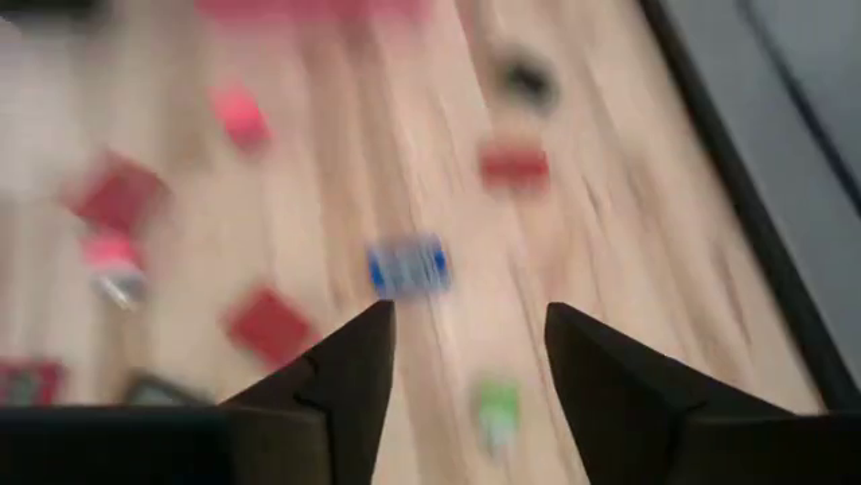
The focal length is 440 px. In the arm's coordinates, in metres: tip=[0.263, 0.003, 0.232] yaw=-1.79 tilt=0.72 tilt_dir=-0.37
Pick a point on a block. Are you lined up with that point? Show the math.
Block: at (271, 329)
Spot straight below the gripper: (401, 376)
Offset right in the picture ≈ -0.098 m
Offset up in the picture ≈ 0.030 m
Picture right, in the arm's axes = (cos(yaw), sin(yaw)) = (cos(-1.79), sin(-1.79)) = (-0.217, -0.976)
Picture up, in the arm's axes = (-sin(yaw), cos(yaw)) = (0.976, -0.217)
Move = offset right × picture right + offset up × picture up = -0.098 × (-0.217, -0.976) + 0.030 × (0.976, -0.217) = (0.051, 0.089) m
Target = tip + move = (0.263, 0.003) + (0.051, 0.089) = (0.314, 0.092) m
Distance to move = √(0.051² + 0.089²) = 0.103 m
Lined up (within 0.02 m)? 0.103 ≥ 0.02, so no
